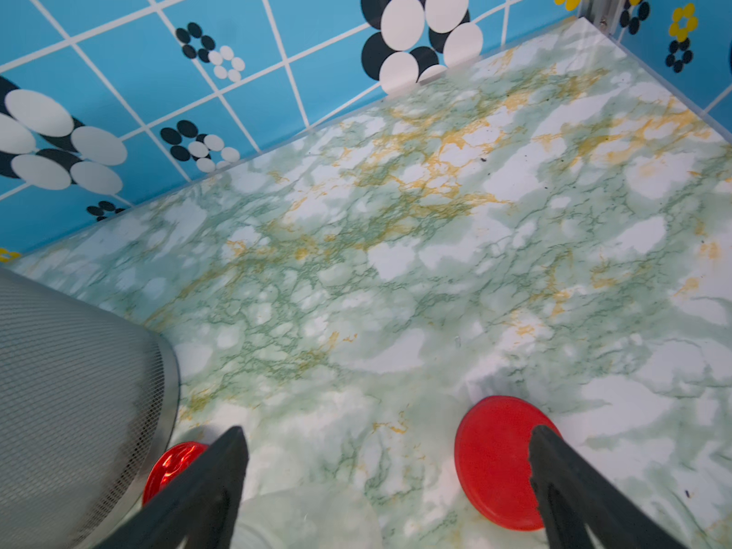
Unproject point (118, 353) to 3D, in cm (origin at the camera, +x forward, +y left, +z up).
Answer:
(26.1, 20.2, -6.0)

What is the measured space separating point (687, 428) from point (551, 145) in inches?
9.73

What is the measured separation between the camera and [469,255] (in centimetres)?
28.0

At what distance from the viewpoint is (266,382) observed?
0.933ft

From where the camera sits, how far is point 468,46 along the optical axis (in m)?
0.408

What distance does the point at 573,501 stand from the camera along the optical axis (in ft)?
0.227

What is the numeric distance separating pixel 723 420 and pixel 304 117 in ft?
1.670

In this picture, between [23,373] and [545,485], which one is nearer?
[545,485]

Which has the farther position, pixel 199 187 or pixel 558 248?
pixel 199 187

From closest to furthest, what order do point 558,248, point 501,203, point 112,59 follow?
point 558,248 → point 501,203 → point 112,59

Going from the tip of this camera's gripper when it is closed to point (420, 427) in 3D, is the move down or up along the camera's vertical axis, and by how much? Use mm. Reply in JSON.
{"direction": "down", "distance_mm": 59}

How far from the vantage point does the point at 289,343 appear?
0.965ft

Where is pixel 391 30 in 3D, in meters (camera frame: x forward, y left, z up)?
(0.379, -0.033, 0.288)

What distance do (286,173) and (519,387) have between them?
0.348m

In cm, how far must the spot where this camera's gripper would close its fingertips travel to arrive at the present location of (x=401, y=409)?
15.6

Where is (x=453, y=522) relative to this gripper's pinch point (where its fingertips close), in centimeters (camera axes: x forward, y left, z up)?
(10.8, -5.3, -10.5)

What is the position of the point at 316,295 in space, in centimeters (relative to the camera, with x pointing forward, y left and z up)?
(30.9, 4.8, -1.9)

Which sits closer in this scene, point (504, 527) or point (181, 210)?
point (504, 527)

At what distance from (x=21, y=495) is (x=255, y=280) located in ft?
0.677

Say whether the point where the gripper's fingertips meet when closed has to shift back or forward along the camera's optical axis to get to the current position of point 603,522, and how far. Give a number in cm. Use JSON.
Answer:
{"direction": "back", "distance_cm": 3.6}

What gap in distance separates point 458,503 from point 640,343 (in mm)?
167

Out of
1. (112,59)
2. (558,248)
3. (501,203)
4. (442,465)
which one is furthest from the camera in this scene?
(112,59)

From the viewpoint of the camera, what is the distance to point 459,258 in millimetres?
281

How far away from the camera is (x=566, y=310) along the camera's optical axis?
0.236 m

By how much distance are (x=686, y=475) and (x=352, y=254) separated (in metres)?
0.283

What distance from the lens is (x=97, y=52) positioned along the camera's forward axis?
354mm

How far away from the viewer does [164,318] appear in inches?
13.92
